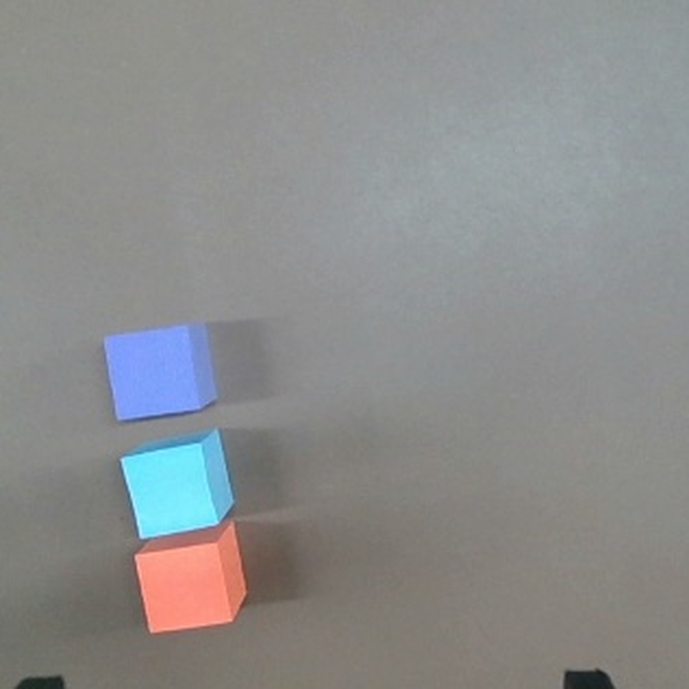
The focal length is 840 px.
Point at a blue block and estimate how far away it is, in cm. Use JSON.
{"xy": [177, 477], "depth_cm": 60.2}
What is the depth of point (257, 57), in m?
0.618
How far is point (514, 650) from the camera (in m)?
0.667
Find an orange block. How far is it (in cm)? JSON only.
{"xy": [190, 572], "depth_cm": 60.5}
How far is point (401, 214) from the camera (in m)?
0.629
